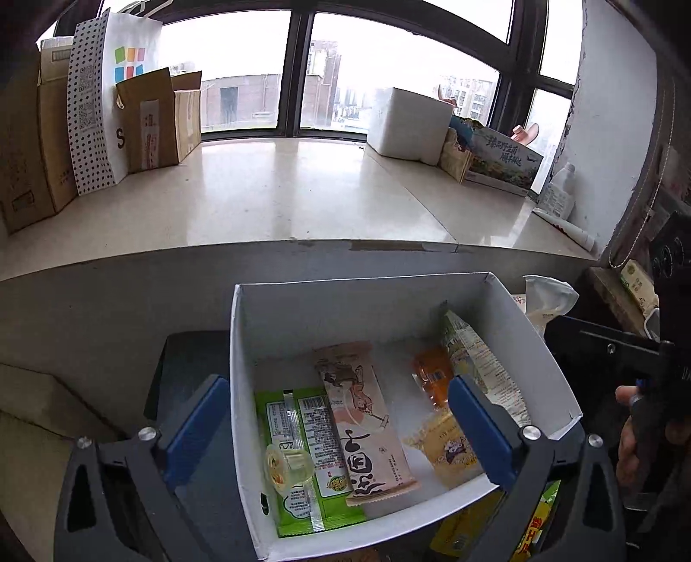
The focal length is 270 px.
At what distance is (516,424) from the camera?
0.067 m

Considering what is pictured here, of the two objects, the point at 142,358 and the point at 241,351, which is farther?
the point at 142,358

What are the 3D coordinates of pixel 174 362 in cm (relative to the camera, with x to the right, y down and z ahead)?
(-20.5, 7.7, 27.5)

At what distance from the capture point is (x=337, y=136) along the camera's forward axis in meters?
0.659

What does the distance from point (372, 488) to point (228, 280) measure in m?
0.249

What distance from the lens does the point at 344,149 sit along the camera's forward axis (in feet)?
1.856

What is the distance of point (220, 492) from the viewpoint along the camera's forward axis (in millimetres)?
183

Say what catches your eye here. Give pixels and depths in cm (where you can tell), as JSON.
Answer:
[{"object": "pink packet", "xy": [363, 424], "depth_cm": 23.6}, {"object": "clear jelly cup", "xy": [288, 469]}, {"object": "white open box", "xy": [544, 359], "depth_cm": 21.0}, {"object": "green packet", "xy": [306, 432], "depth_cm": 22.9}, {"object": "yellow round-cracker pack", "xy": [449, 450]}]

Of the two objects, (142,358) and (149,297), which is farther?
(142,358)

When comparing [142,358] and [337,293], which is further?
[142,358]

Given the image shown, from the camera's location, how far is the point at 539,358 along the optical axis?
0.712 ft

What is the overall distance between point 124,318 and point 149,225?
12.4 centimetres

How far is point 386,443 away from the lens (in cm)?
22.3

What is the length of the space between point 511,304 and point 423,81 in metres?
0.747

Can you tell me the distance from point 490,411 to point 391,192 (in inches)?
14.91

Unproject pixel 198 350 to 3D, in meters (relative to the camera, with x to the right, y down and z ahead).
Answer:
(-0.177, 0.064, 0.291)

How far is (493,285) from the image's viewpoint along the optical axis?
28.3 cm

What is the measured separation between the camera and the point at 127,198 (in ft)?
0.969
